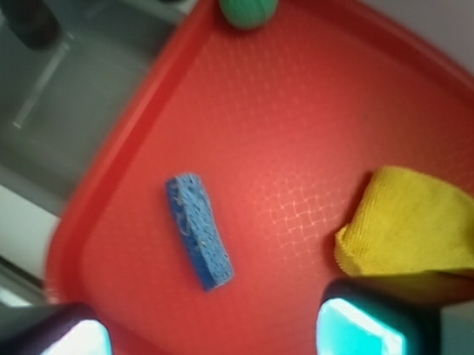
real length of the blue sponge at (188, 197) - 6.6 centimetres
the blue sponge at (188, 197) grip opening - 2.0 centimetres
